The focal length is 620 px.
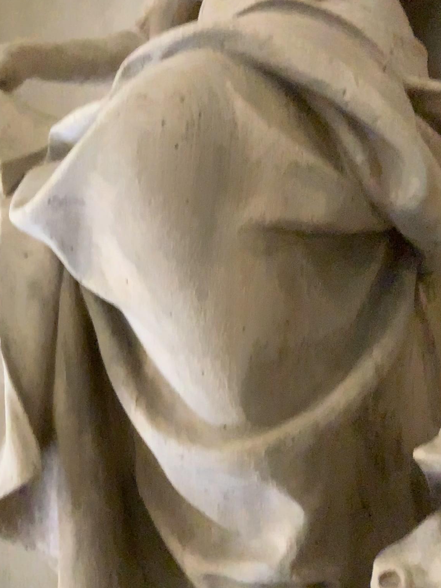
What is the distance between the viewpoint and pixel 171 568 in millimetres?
1235

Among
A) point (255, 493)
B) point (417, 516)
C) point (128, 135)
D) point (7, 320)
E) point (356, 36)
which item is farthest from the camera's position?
point (356, 36)

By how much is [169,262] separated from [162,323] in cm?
10

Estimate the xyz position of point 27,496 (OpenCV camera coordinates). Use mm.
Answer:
(-382, 400, 1244)

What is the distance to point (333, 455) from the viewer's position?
1.07 metres

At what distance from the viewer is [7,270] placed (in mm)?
1219

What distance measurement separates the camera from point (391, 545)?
3.24 ft

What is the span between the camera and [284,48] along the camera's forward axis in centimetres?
97

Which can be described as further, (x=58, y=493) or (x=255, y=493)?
(x=58, y=493)

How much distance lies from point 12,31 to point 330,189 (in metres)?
2.41

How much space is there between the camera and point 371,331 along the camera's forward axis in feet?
3.68

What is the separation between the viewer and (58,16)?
114 inches

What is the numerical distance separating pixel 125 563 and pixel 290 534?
36cm

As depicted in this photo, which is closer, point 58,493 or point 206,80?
point 206,80

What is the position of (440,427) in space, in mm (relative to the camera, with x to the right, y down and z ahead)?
(421, 255, 1194)

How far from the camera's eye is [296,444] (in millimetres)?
956

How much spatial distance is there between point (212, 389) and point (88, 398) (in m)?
0.34

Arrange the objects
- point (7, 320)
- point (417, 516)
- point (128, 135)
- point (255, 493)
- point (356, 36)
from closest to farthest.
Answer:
point (128, 135)
point (255, 493)
point (417, 516)
point (7, 320)
point (356, 36)

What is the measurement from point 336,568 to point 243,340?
443 millimetres

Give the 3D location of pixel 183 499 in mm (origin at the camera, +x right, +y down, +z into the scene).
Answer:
(-67, 370, 1132)

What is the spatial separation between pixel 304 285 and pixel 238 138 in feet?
0.85

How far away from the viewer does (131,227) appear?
2.95 ft

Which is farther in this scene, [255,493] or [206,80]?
[255,493]
